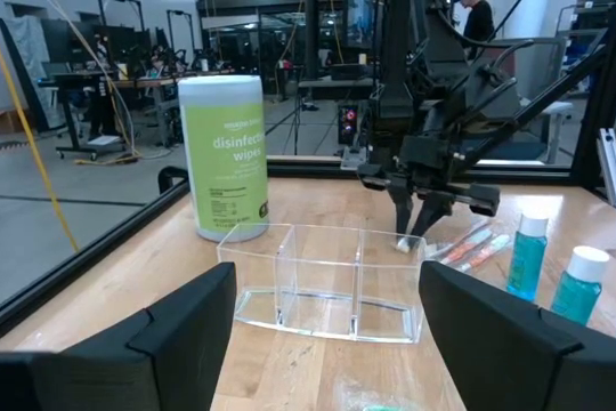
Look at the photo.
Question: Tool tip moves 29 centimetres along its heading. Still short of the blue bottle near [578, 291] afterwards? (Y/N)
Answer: N

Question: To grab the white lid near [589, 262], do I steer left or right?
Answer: Right, judging by the image.

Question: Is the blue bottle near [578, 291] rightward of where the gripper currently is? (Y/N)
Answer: Y

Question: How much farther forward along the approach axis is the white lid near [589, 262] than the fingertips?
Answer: Roughly 0.139 metres ahead of the tips.

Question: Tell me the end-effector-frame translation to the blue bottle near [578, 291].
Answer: You'd move 0.205 metres right, 0.097 metres down and 0.142 metres forward.

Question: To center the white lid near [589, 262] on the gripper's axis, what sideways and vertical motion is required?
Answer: To center the white lid near [589, 262] on the tool axis, the gripper moves 0.204 metres right and 0.070 metres down.

